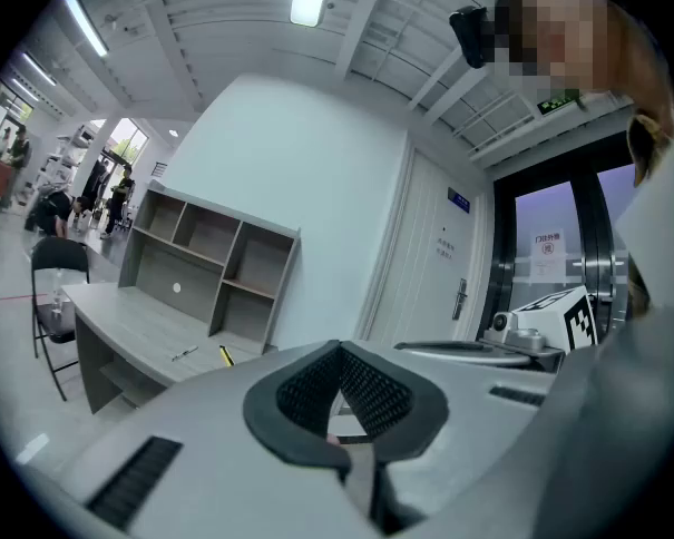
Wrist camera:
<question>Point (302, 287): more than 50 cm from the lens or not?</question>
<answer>yes</answer>
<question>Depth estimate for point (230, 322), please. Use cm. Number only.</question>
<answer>77.8</answer>
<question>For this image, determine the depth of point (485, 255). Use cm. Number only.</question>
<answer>122.6</answer>
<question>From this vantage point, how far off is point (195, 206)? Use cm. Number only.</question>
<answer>65.2</answer>
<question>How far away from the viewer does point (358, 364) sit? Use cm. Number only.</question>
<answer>8.8</answer>
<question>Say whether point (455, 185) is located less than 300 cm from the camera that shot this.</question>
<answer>yes</answer>
